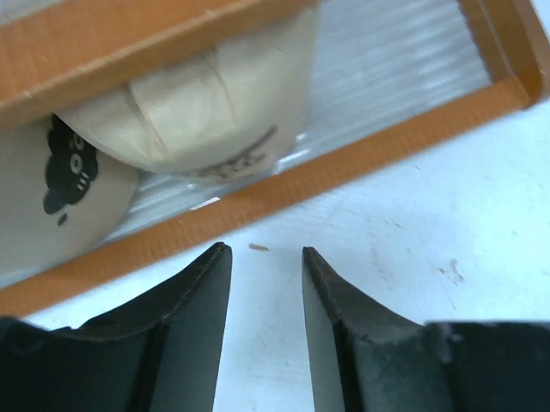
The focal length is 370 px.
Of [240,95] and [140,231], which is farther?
[140,231]

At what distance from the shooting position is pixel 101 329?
6.7 centimetres

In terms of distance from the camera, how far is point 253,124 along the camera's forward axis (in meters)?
0.113

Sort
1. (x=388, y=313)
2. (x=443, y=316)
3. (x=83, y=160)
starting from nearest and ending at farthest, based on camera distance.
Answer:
(x=388, y=313) < (x=83, y=160) < (x=443, y=316)

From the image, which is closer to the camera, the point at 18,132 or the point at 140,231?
the point at 18,132

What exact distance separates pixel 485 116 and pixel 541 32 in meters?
0.050

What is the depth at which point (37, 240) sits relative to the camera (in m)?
0.149

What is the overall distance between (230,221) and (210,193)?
27mm

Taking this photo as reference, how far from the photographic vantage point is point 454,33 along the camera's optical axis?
24.1cm

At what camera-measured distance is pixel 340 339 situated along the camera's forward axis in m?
0.065

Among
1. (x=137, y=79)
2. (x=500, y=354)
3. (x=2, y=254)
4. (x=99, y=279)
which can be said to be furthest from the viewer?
(x=99, y=279)

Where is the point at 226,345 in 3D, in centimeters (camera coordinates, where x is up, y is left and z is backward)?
(-9.0, 3.1, -23.7)

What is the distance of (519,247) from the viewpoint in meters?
0.237

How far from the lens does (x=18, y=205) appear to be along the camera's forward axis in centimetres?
12.6

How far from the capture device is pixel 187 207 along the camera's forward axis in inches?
9.10

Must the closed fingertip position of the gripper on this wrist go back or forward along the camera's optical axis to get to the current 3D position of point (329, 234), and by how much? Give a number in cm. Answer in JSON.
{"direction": "forward", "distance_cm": 9.0}

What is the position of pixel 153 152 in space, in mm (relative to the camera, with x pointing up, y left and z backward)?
(16, 36, -109)

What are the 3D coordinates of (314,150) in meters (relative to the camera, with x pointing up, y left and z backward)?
(0.035, -0.026, -0.238)

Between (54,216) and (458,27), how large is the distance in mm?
258

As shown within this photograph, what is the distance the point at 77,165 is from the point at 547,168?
273 mm

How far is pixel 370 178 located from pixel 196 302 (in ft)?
0.557

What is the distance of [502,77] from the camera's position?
22.8 centimetres

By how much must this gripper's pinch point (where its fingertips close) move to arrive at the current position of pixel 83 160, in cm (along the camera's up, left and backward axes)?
(3.8, 7.7, -0.8)

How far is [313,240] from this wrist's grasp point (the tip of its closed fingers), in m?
0.094

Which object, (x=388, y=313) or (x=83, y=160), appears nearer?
(x=388, y=313)

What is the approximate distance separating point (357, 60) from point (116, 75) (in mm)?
191

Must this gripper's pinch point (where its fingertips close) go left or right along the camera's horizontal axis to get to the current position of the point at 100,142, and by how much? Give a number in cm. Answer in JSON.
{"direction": "left", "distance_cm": 4.8}
